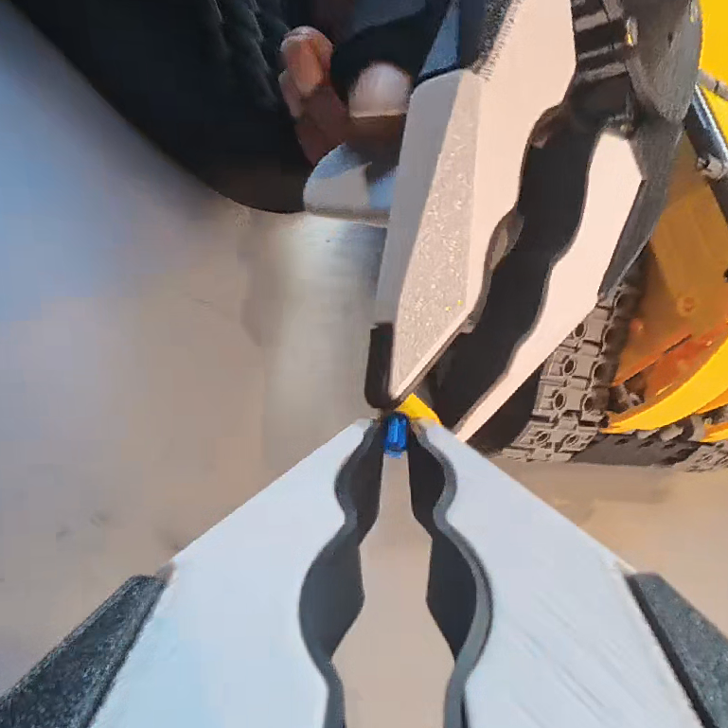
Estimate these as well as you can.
Report the depth difference of the spot at pixel (x=615, y=495) with respect to the spot at pixel (x=519, y=109). 16 centimeters farther.
In this picture, how far from the camera is the yellow tracked model seen at (x=727, y=340)? I'd estimate 23 centimeters.
If I drew a straight line from the spot at pixel (x=376, y=152) to the yellow tracked model seen at (x=727, y=340), how long would it be? Somewhere around 12 centimeters.
Please determine whether the spot at pixel (x=376, y=152) is closer to the camera than the spot at pixel (x=136, y=372). (yes/no) yes
The spot at pixel (x=615, y=495) and the spot at pixel (x=489, y=29): distance? Best guess: 22 centimeters.
How far are the spot at pixel (x=168, y=141) and the spot at pixel (x=136, y=372) from each other? I get 9 centimeters.
